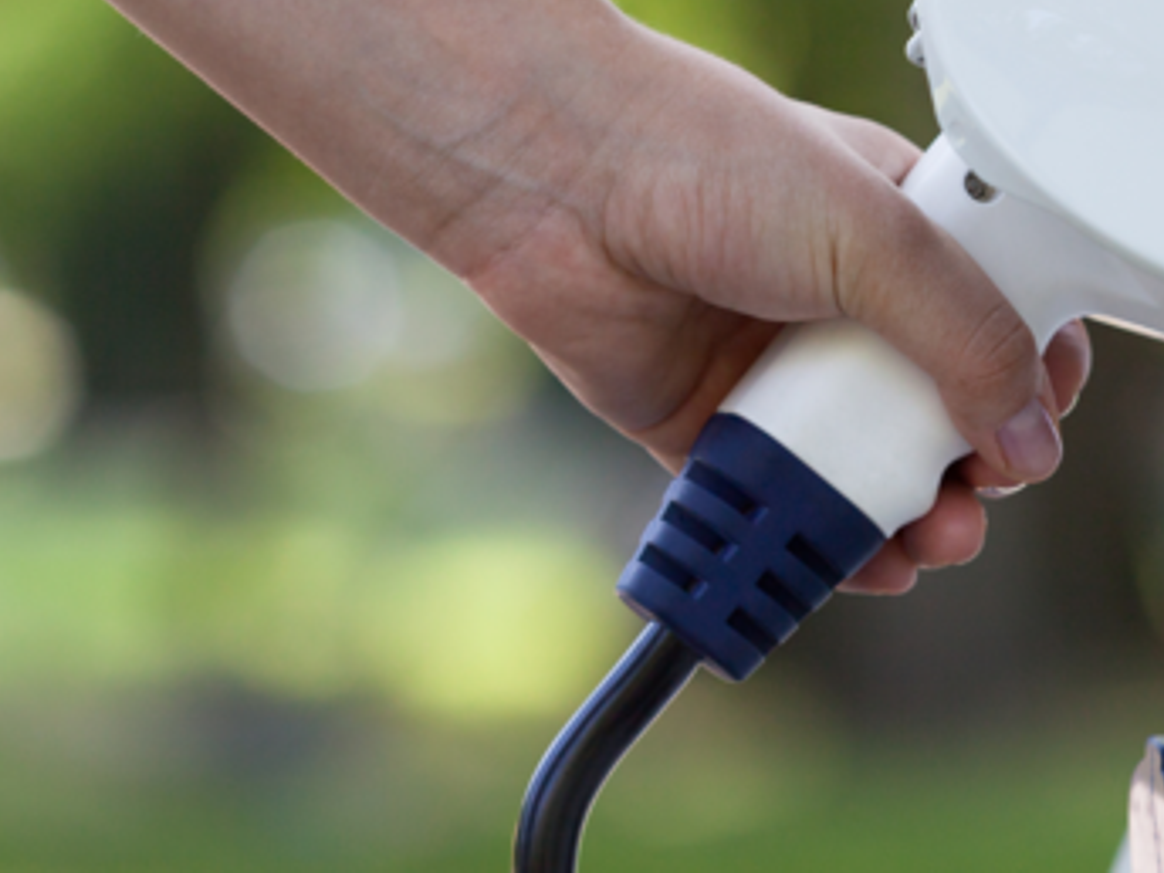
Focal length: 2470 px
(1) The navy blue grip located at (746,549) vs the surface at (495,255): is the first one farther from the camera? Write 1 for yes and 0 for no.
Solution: 0
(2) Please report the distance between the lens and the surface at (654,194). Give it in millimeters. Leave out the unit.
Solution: 581
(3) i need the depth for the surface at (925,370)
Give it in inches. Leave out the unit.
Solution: 21.0
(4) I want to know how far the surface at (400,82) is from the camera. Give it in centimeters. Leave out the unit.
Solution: 56.1
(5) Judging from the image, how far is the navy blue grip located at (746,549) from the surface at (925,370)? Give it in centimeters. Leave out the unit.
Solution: 5.5
